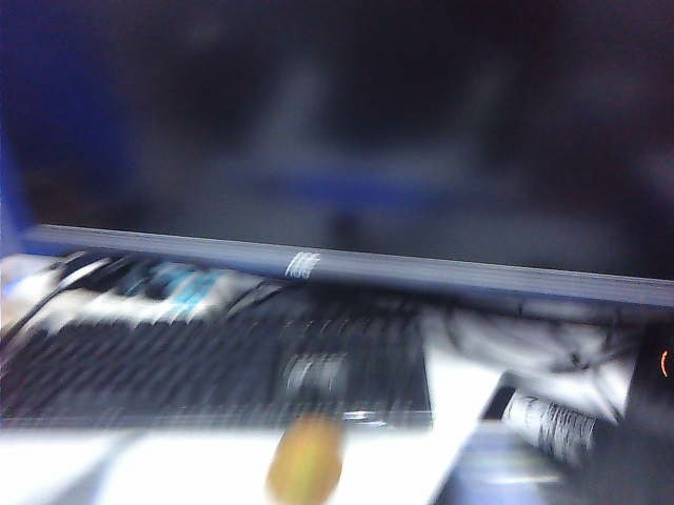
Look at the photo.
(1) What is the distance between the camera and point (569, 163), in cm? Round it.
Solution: Looks like 35 cm.
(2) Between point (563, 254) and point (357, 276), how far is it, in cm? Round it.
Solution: Close to 17 cm.
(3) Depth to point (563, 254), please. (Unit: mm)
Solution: 387 mm, roughly.
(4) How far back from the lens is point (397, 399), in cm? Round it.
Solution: The depth is 43 cm.
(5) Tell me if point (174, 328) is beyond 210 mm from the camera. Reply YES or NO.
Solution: YES
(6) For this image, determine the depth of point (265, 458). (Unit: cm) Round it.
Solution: It's 43 cm away.
